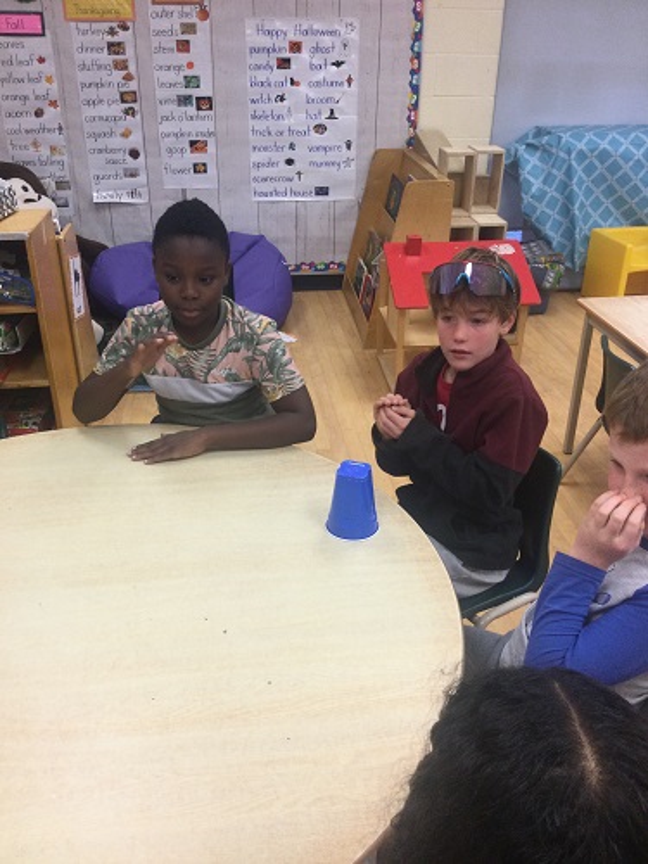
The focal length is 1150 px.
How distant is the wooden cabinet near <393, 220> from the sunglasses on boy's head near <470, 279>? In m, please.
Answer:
2.21 metres.
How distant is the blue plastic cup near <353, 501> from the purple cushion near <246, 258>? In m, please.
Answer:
2.67 metres.
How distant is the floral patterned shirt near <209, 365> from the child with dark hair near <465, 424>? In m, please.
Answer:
0.52 metres.
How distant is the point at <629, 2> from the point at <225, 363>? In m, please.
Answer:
2.96 metres.
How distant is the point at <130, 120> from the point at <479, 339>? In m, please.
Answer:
2.70 metres.
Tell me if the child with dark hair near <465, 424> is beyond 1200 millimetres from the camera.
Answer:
Yes.
